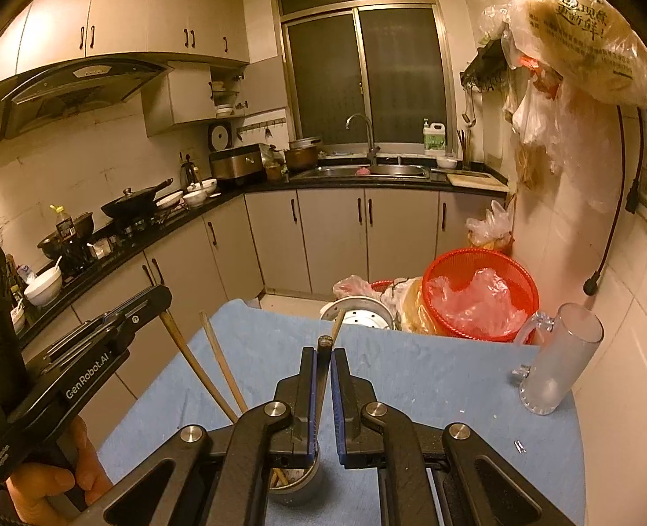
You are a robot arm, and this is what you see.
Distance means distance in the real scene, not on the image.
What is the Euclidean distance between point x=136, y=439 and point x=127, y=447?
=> Approx. 2.3 centimeters.
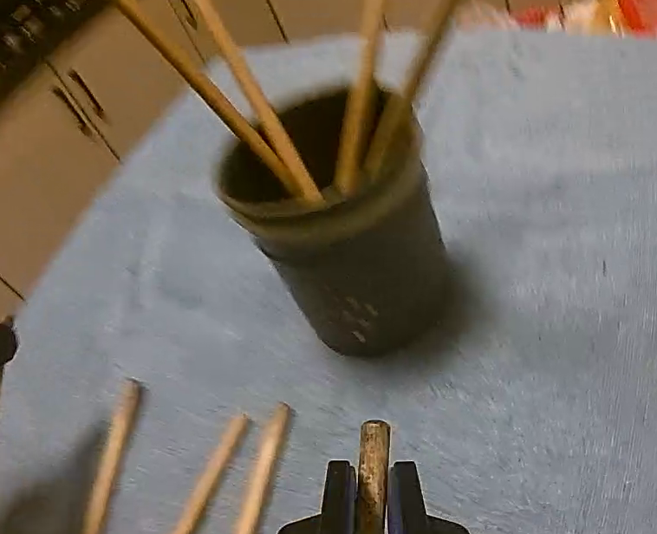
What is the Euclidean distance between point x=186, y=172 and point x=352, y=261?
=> Approx. 26.0 centimeters.
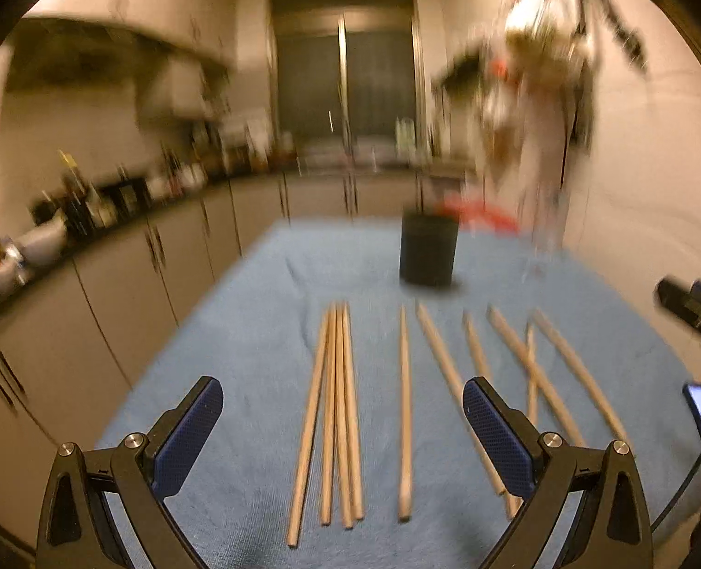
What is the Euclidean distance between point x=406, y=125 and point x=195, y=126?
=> Approx. 153.7 centimeters.
